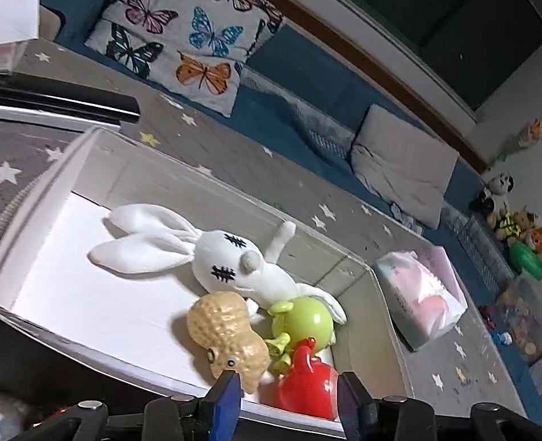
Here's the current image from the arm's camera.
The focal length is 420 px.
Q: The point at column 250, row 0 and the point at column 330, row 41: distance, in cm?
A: 73.8 centimetres.
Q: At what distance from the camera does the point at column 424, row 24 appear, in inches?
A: 100.1 inches.
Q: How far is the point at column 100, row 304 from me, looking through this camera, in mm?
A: 266 millimetres.
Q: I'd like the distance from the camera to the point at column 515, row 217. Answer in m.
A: 2.249 metres.
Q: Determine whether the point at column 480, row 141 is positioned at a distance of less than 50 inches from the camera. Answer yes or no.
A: No.
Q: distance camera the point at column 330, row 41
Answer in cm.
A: 216.0 centimetres.
